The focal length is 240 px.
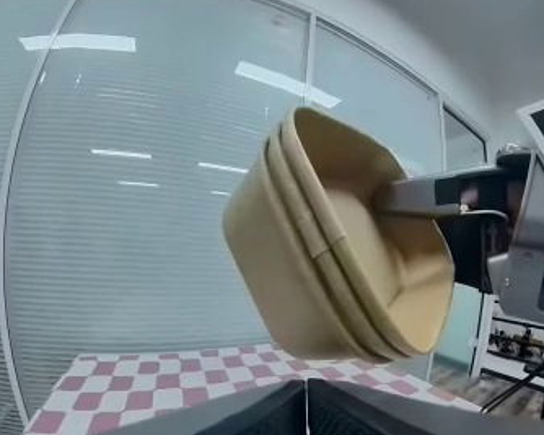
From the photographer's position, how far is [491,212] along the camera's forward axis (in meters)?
0.13

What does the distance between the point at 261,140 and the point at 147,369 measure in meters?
0.90

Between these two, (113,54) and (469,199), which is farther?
(113,54)

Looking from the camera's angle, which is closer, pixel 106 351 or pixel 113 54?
pixel 106 351

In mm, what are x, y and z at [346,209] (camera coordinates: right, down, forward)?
(55, -7, 178)

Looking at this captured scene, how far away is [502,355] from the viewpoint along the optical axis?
181.6 cm

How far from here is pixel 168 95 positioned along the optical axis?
2.849ft

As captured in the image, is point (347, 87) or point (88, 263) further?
point (347, 87)

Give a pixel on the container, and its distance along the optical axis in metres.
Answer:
(339, 241), 0.077 metres

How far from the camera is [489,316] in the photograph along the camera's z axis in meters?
1.64

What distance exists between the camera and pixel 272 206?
9.4 cm

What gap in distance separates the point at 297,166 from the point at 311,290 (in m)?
0.04

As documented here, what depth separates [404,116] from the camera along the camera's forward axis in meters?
1.34

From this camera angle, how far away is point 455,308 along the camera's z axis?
1.49 m

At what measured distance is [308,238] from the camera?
84mm

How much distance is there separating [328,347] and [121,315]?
2.894 ft

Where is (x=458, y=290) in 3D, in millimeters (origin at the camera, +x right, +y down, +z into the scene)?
(1433, 534, 1517)

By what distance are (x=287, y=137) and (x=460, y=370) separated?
2.69 metres
